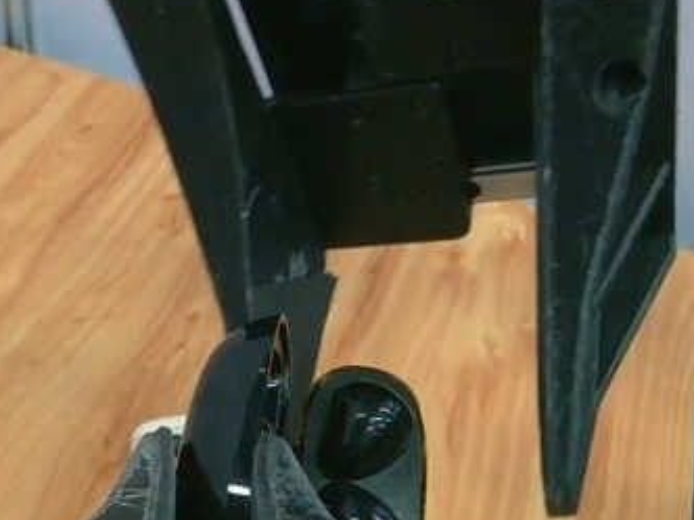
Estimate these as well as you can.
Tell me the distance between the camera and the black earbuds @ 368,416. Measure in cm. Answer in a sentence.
Seen from the camera, the black earbuds @ 368,416 lie at a depth of 15.6 cm.
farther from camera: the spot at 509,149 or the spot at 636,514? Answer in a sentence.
Comparing the spot at 636,514 and the spot at 509,149, the more distant object is the spot at 636,514.
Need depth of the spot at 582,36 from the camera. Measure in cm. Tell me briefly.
The depth of the spot at 582,36 is 16.7 cm.
